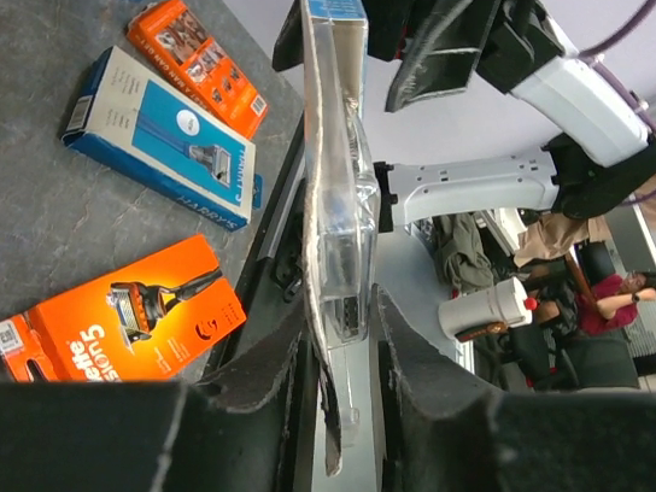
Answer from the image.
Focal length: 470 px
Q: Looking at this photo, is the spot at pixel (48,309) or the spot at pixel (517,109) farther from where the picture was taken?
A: the spot at pixel (517,109)
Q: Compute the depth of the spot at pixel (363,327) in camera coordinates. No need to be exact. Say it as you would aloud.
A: twelve centimetres
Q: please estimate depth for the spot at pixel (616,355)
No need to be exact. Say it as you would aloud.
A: three hundred fourteen centimetres
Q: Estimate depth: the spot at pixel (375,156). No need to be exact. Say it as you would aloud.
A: ninety-two centimetres
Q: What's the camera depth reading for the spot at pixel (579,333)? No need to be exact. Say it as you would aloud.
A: three hundred thirty-three centimetres
